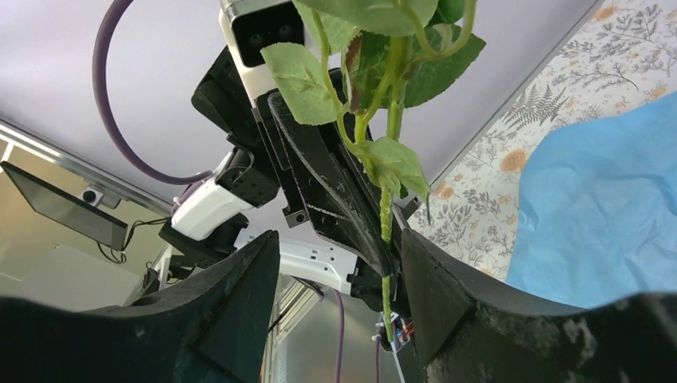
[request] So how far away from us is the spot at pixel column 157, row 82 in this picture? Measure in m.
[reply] ~0.66 m
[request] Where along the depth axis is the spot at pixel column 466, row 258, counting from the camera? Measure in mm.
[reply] ~563 mm
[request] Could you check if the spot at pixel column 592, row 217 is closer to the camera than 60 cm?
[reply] Yep
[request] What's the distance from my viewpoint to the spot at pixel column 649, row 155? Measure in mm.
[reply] ~395 mm
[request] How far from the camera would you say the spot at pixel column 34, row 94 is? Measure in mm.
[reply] ~634 mm
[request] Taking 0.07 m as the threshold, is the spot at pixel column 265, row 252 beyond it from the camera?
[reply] Yep
